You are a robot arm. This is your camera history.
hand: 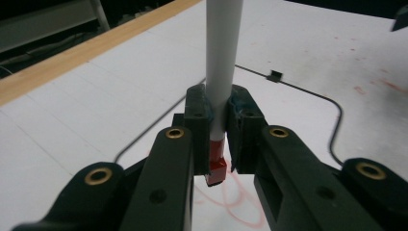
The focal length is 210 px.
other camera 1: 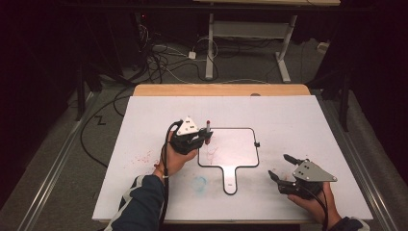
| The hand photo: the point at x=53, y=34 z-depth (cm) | 140.3 |
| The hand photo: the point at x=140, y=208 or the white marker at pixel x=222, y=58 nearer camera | point at x=140, y=208 |
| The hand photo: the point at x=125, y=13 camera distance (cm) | 160.6 |
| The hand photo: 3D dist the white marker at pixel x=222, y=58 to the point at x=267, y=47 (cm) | 28.0 |
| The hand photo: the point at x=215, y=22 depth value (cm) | 7.7 |
